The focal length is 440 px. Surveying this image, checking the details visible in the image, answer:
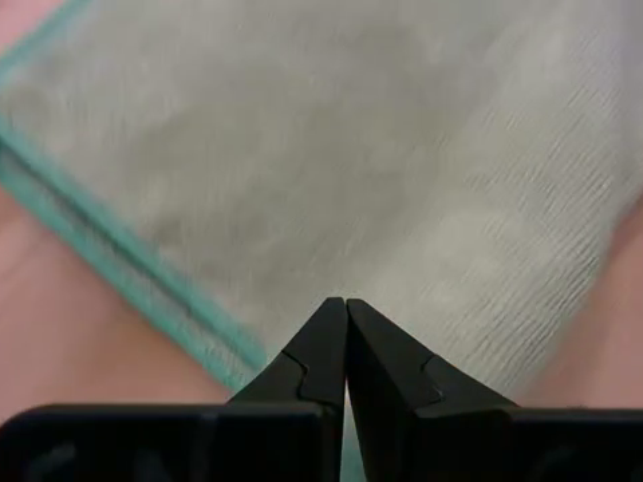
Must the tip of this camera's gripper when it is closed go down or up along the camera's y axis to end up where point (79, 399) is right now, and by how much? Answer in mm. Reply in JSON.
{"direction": "down", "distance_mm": 33}

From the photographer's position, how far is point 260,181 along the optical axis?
0.516 ft

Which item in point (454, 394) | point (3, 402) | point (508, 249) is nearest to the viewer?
point (454, 394)

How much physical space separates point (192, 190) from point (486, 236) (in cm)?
11.2

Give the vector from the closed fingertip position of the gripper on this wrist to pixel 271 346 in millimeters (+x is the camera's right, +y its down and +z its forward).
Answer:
(-26, 17, 43)

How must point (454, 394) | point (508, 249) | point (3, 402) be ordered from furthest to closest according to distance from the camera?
point (508, 249), point (3, 402), point (454, 394)

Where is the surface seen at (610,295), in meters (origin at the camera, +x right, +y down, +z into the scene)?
(0.115, 0.022, 0.173)

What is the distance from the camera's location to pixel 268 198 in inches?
6.19

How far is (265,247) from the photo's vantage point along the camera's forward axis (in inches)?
6.12

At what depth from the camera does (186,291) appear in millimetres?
149

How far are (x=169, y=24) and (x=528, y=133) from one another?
0.144 m

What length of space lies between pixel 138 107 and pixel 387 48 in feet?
0.316

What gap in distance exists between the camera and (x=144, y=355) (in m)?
0.146

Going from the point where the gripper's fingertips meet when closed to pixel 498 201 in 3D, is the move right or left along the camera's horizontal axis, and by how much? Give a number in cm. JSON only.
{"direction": "right", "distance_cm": 6.1}

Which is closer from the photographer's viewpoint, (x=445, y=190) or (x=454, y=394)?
(x=454, y=394)

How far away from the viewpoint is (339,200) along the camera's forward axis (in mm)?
161

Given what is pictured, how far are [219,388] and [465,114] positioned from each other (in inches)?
5.45

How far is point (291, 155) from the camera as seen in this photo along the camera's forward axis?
0.160 metres

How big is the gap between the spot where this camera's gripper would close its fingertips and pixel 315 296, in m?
0.048

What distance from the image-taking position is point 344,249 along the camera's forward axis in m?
0.159

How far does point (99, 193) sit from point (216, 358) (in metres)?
0.070

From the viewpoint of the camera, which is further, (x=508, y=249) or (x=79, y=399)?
(x=508, y=249)

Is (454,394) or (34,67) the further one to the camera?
(34,67)

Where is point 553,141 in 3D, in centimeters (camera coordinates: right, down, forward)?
(9.3, -4.0, 17.6)

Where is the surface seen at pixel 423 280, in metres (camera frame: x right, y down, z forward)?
(0.038, 0.015, 0.163)

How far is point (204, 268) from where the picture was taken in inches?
5.97

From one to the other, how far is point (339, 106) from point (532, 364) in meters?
0.123
